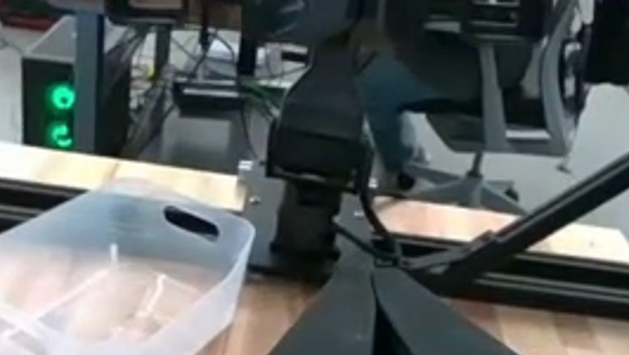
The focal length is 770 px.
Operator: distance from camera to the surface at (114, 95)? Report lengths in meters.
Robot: 2.037
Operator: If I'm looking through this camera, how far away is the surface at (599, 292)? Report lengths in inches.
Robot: 28.4
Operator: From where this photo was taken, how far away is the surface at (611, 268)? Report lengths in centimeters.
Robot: 75.3
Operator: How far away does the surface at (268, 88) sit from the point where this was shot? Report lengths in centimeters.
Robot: 282.2
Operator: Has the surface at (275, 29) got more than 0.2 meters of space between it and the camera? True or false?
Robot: true
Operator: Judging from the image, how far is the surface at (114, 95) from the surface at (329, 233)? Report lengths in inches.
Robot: 57.8
